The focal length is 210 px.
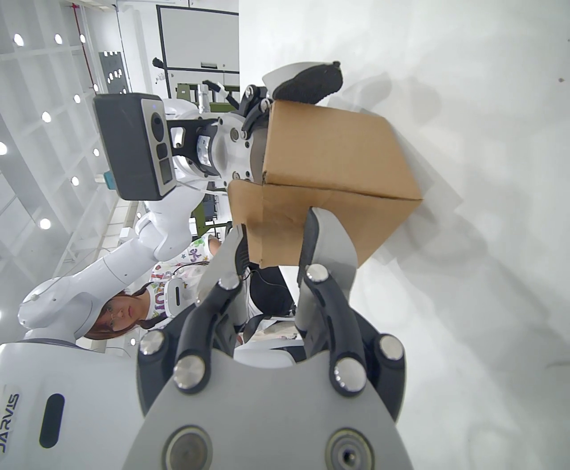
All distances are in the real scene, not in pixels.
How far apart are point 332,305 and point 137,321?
3.222 ft

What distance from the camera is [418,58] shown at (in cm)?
11.4

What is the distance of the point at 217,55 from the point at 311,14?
1.460m

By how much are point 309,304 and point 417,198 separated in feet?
0.270

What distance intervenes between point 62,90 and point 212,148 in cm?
686.8

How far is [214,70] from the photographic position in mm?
1342

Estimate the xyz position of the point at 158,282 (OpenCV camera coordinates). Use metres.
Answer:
(-0.515, 0.252, 0.895)

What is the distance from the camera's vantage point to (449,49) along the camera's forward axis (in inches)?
3.84

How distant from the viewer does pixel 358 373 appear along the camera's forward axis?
5.4 centimetres

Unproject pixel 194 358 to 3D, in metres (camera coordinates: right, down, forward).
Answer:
(-0.024, 0.038, 0.058)

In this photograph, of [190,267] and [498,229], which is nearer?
[498,229]

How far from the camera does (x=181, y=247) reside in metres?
0.528

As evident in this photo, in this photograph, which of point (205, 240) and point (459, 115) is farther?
point (205, 240)

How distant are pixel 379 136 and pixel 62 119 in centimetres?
675.1

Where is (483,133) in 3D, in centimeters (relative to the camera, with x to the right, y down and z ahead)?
(9.7, -4.2, 9.2)

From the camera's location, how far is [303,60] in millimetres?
233

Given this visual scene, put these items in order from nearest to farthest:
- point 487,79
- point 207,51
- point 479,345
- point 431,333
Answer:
point 487,79 < point 479,345 < point 431,333 < point 207,51

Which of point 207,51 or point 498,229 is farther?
point 207,51

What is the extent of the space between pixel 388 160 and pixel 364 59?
9.1 cm

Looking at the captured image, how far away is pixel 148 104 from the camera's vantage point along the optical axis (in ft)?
0.524

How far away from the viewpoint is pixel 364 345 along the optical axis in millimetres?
70

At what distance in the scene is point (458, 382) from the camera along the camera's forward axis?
0.121m

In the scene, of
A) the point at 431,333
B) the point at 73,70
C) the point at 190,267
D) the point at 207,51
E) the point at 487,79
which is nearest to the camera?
the point at 487,79
